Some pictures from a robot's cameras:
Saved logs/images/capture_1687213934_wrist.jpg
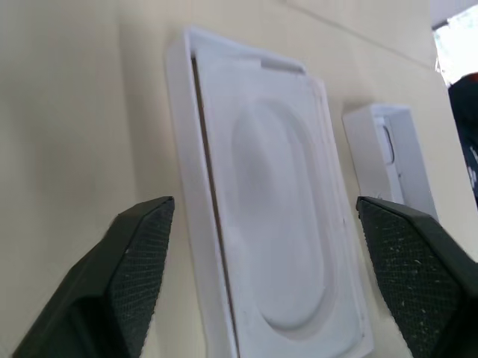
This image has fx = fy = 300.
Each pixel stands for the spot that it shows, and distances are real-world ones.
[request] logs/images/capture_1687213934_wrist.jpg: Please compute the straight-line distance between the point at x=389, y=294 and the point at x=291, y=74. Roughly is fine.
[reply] 16 centimeters.
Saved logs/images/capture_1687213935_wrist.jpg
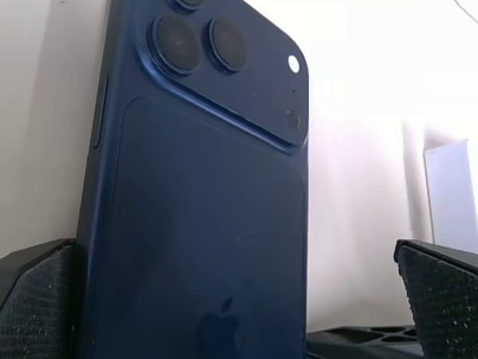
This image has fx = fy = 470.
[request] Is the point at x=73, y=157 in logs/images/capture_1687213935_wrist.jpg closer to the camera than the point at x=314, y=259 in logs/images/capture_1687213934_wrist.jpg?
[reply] Yes.
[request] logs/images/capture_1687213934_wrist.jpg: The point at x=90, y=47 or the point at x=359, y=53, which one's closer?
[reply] The point at x=90, y=47.
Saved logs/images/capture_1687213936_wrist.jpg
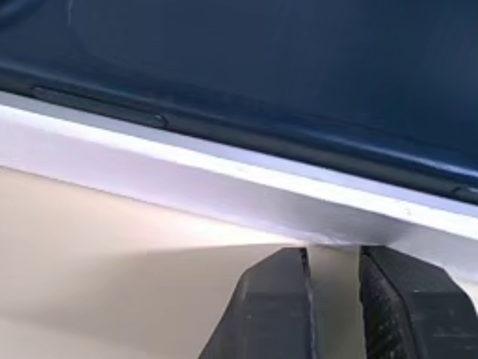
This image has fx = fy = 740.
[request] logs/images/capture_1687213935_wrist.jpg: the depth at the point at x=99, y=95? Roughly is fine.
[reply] 10 centimeters.
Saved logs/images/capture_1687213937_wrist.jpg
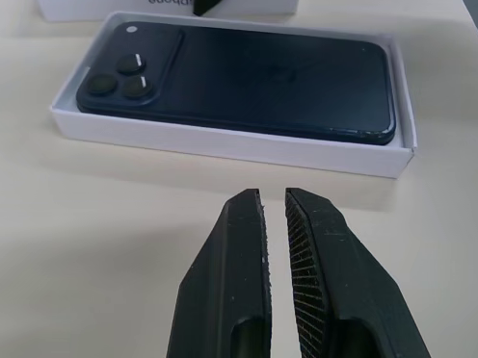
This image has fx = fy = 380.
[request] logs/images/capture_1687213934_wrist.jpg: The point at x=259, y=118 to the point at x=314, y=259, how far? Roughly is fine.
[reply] 9 centimeters.
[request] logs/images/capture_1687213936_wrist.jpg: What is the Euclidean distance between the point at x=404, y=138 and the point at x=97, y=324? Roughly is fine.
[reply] 5 centimeters.
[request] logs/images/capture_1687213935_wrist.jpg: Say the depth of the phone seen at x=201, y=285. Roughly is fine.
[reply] 11 centimeters.
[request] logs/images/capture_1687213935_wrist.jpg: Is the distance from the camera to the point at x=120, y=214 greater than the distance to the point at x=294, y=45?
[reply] No.
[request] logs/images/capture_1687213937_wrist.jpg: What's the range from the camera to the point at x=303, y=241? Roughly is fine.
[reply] 8 centimeters.
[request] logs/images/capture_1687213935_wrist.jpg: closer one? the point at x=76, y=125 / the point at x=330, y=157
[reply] The point at x=76, y=125.
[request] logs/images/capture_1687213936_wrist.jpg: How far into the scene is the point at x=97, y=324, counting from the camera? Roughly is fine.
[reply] 10 centimeters.
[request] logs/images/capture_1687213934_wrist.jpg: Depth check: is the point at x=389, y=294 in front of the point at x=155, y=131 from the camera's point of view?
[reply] Yes.
